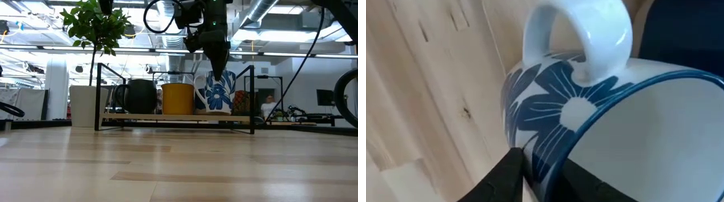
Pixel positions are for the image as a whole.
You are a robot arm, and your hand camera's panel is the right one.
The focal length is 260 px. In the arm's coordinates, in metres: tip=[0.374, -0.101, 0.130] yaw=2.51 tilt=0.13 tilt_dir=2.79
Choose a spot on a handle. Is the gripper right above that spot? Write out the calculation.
Handle: at (579, 25)
Going straight down, the gripper lands at: (534, 159)
Gap right in the image ≈ 0.010 m
Gap up in the image ≈ 0.053 m
Image right, in the arm's axes = (cos(yaw), sin(yaw)) = (cos(2.51), sin(2.51)) = (-0.807, 0.590)
Image up, in the arm's axes = (-sin(yaw), cos(yaw)) = (-0.590, -0.807)
Move = gap right × image right + gap up × image up = 0.010 × (-0.807, 0.590) + 0.053 × (-0.590, -0.807) = (-0.039, -0.037) m
Goal = tip + move = (0.374, -0.101) + (-0.039, -0.037) = (0.335, -0.138) m
Length of the move = √((-0.039)² + (-0.037)²) = 0.054 m
Lined up (within 0.02 m)? 0.054 ≥ 0.02, so no
